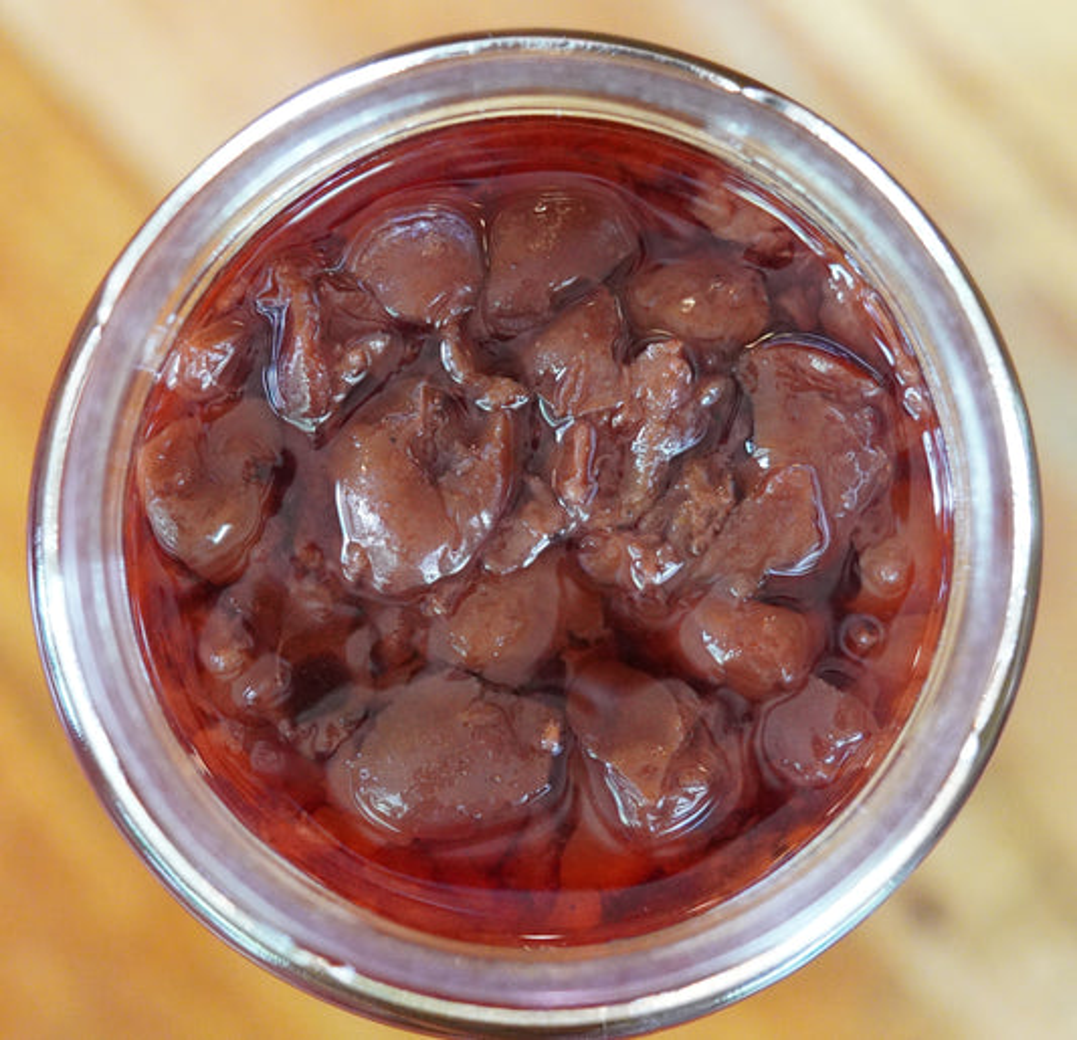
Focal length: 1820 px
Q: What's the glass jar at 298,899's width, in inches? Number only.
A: 3.1
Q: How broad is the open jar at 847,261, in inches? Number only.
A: 3.1
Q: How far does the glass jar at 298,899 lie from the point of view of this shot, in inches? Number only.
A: 5.4
